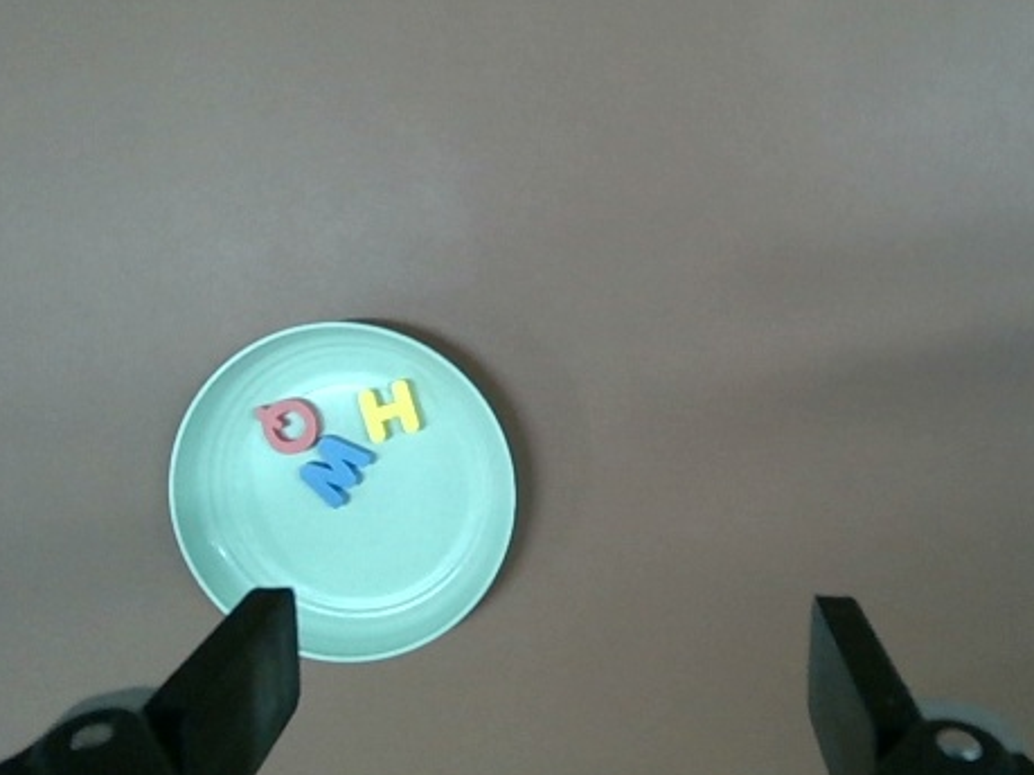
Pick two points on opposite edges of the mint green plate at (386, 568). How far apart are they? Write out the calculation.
Actual span ≈ 19.8 cm
Edges: (194, 403), (494, 574)
Span in pixels = √((494 − 194)² + (574 − 403)²) = 345 px
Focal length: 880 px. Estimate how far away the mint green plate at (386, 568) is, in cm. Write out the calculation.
Depth = focal length × actual span / span in pixels = 880 × 19.8 / 345 = 50.5 cm
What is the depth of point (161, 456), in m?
0.525
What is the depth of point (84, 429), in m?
0.523
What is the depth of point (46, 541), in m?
0.529
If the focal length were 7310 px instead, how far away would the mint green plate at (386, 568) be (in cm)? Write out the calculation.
Depth = focal length × actual span / span in pixels = 7310 × 19.8 / 345 = 419.5 cm
